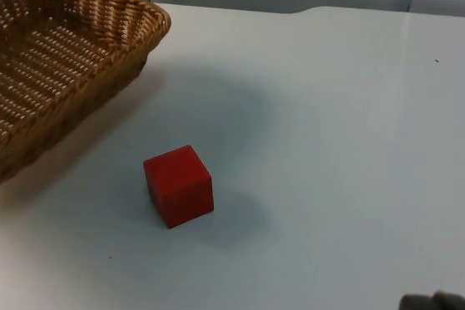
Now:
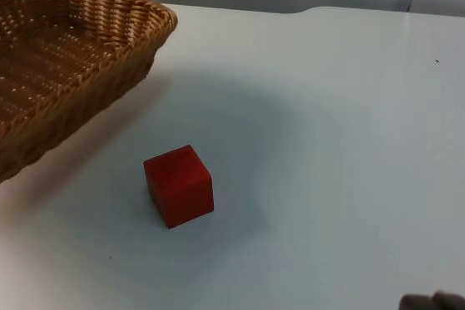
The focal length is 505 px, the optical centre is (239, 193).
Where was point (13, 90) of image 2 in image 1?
[10, 87]
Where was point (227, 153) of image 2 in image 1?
[226, 152]
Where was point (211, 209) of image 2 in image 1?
[211, 209]
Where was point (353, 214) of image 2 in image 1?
[353, 215]
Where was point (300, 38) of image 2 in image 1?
[300, 37]
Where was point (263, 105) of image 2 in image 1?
[262, 104]
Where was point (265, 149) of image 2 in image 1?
[265, 148]
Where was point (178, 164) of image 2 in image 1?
[178, 163]
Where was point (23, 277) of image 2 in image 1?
[21, 276]
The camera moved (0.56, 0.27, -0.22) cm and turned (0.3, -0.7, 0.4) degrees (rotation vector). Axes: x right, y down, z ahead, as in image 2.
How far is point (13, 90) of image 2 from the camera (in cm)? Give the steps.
Same point in image 1: (10, 87)
Lens distortion: small
Without the rotation = (10, 87) rotated by (-0.3, 0.7, -0.4) degrees = (17, 92)
Disparity in x = 17 - 13 = 4 px, too small to triangulate
Depth ~ 55.3 cm
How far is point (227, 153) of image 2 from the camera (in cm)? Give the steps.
Same point in image 1: (226, 152)
Lens distortion: small
Without the rotation = (226, 152) rotated by (-0.3, 0.7, -0.4) degrees = (232, 155)
Disparity in x = 232 - 227 = 5 px, too small to triangulate
Depth ~ 56.0 cm
